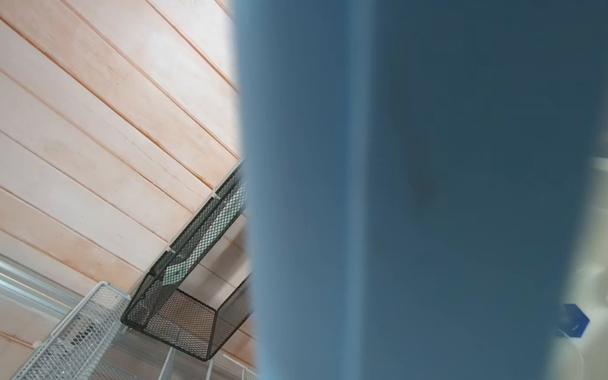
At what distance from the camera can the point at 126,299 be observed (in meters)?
0.443

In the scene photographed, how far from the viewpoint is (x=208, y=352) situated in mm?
447

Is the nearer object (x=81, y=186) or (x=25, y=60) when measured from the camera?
(x=25, y=60)

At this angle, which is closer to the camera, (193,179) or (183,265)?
(183,265)

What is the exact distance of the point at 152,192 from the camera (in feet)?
1.702

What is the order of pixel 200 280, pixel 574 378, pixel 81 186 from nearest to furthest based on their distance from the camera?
pixel 574 378
pixel 81 186
pixel 200 280

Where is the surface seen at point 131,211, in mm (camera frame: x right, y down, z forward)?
(-276, 37, 522)

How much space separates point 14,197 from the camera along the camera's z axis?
1.627 feet

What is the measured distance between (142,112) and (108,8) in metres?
0.122

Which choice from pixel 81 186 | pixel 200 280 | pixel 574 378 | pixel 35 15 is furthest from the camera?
pixel 200 280

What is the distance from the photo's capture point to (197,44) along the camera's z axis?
0.477 m

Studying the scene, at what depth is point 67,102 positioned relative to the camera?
47.7cm

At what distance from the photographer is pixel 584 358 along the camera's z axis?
0.919 feet

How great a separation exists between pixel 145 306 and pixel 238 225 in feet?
0.621

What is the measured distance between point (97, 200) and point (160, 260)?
0.419 feet

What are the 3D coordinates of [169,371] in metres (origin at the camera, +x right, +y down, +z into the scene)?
(-0.205, 0.263, 0.459)

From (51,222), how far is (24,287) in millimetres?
101

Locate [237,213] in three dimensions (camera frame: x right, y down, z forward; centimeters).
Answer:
(-8.4, 3.2, 40.1)

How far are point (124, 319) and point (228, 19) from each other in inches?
16.14

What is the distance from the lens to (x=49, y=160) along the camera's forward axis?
49.1cm

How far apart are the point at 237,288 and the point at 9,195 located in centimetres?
34.8

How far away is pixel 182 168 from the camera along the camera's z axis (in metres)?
0.515

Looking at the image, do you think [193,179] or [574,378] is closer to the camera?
[574,378]
